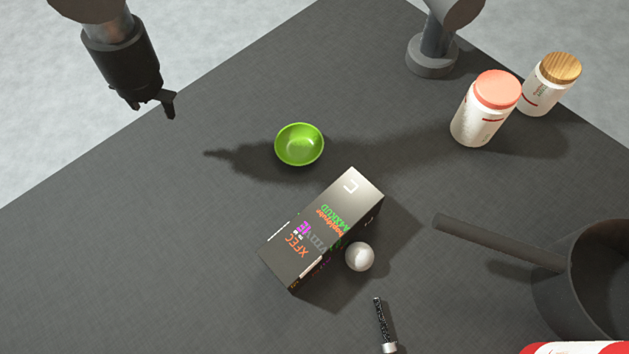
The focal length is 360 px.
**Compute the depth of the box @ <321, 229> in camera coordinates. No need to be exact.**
About 50 cm.

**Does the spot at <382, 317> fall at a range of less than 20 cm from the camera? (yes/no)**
No.

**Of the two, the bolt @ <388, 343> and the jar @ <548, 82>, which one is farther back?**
The jar.

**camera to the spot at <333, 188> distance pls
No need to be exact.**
About 52 cm.

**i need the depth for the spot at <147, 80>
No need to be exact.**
About 47 cm.

